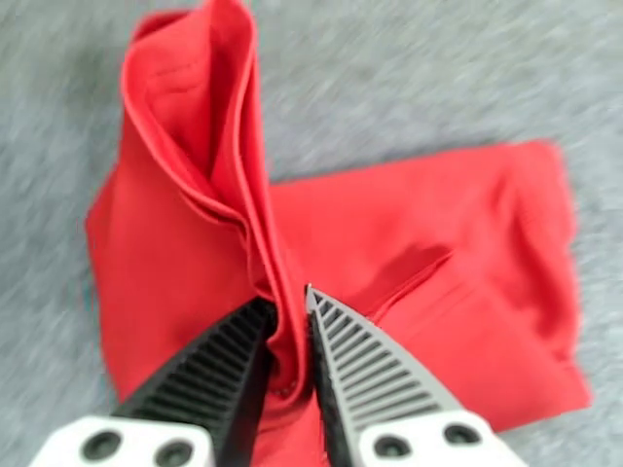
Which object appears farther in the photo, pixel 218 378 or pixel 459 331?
pixel 459 331

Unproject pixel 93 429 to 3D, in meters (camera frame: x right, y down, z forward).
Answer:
(-0.034, 0.033, 0.073)

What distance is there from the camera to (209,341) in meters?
0.097

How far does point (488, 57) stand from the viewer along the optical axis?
8.73 inches

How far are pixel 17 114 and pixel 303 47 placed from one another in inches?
5.22

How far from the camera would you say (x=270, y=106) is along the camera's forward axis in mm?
207

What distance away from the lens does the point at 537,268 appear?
0.195m

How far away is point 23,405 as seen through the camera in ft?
0.602

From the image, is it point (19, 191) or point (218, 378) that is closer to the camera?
point (218, 378)

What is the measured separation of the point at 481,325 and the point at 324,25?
0.154 metres

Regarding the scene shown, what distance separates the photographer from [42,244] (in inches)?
7.49

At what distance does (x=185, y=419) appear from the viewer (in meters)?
0.080

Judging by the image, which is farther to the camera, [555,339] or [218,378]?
[555,339]

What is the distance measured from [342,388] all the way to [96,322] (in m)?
0.142

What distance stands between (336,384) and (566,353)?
0.501 ft

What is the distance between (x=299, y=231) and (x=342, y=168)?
41 millimetres

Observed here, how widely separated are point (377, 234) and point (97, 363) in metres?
0.130

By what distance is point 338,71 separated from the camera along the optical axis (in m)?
0.212

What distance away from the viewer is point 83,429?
73 mm

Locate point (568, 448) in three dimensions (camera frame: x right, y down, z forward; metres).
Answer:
(0.126, 0.104, 0.210)

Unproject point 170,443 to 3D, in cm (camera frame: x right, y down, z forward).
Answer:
(-2.1, 3.4, 7.2)
